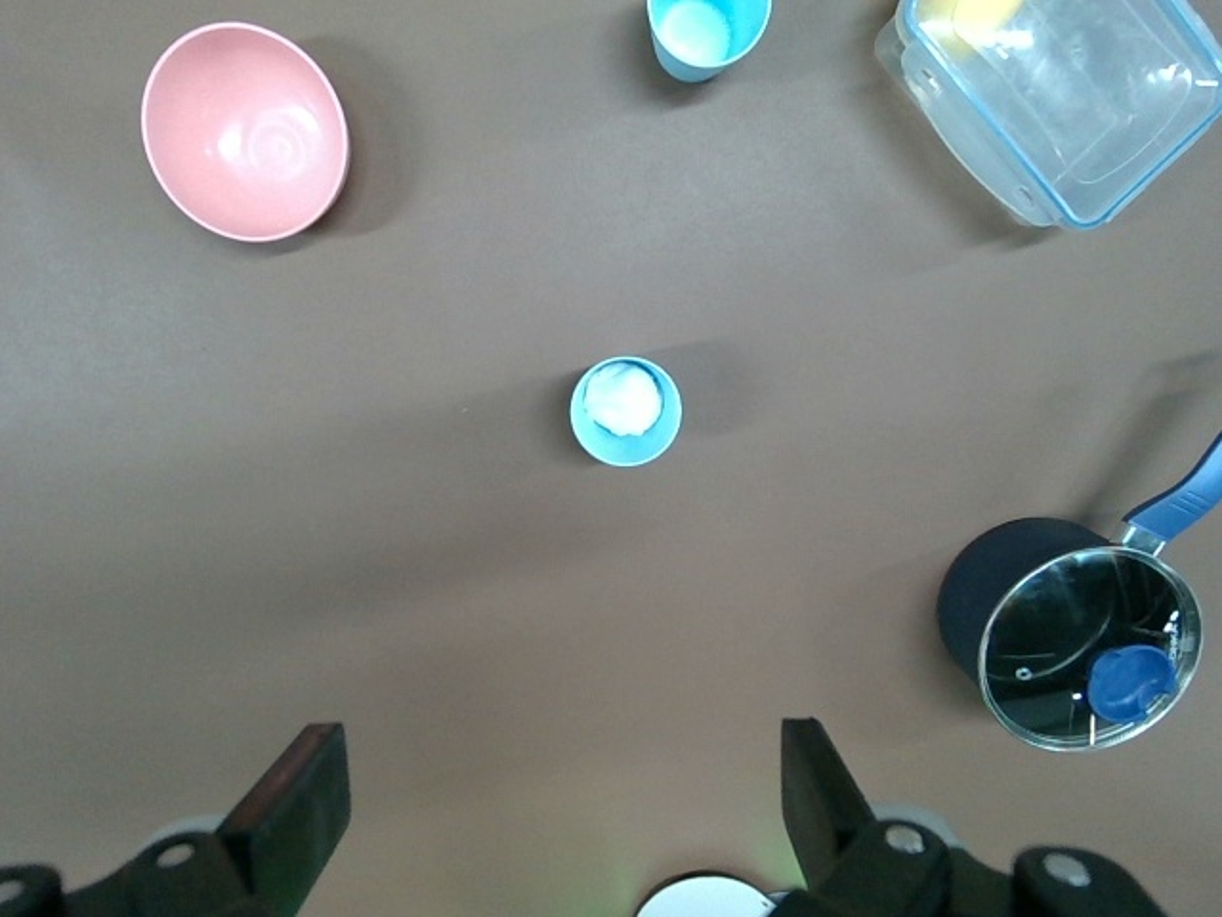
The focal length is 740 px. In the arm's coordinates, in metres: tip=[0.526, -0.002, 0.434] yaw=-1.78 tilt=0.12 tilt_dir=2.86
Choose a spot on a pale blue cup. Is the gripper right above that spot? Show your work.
Pale blue cup: pixel (617, 449)
Where the gripper would land: (600, 411)
Gap right in the picture ≈ 0.013 m
Gap up in the picture ≈ -0.030 m
Picture right, in the arm's axes = (cos(yaw), sin(yaw)) = (cos(-1.78), sin(-1.78)) = (-0.208, -0.978)
Picture up, in the arm's axes = (-sin(yaw), cos(yaw)) = (0.978, -0.208)
Move = gap right × picture right + gap up × picture up = 0.013 × (-0.208, -0.978) + (-0.030) × (0.978, -0.208) = (-0.032, -0.006) m
Target = tip + move = (0.526, -0.002) + (-0.032, -0.006) = (0.494, -0.008) m
Distance to move = √((-0.032)² + (-0.006)²) = 0.033 m
Lined up (within 0.02 m)? 0.033 ≥ 0.02, so no
